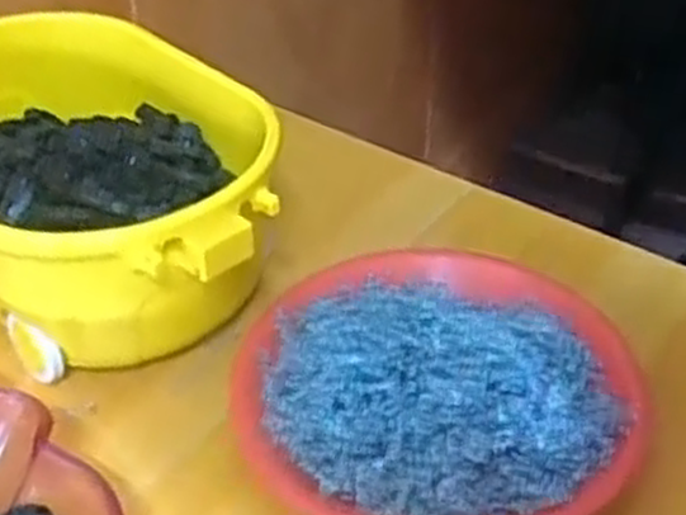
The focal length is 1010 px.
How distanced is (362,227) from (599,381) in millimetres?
197

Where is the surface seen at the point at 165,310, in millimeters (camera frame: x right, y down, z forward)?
(-86, 25, 498)

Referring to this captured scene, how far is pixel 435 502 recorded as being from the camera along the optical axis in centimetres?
44.7

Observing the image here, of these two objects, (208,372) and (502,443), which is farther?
(208,372)

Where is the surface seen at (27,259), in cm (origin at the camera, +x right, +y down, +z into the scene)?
(-14.1, 0.1, 46.5)

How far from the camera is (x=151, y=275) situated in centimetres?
47.3

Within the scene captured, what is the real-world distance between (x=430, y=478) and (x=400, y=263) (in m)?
0.144

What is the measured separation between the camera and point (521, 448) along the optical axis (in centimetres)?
46.2

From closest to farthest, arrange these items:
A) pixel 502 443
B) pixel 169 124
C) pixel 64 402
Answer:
pixel 502 443, pixel 64 402, pixel 169 124

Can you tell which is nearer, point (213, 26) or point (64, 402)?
point (64, 402)

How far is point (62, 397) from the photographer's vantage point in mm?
515

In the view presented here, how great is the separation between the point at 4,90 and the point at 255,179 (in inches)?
8.46

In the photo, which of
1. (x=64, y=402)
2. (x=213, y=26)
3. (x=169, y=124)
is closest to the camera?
(x=64, y=402)

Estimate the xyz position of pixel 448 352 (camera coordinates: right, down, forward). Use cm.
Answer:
(5.3, 4.7, 50.8)

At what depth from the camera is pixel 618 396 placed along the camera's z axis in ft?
1.568

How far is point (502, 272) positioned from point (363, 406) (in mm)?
120

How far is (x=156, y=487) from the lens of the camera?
1.584 ft

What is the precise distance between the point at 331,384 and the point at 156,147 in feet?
0.551

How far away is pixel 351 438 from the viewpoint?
0.470m

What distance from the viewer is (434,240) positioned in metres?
0.620

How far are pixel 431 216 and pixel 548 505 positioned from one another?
0.236 meters

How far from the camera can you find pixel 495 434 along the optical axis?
0.468 meters

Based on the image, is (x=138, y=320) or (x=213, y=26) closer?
(x=138, y=320)
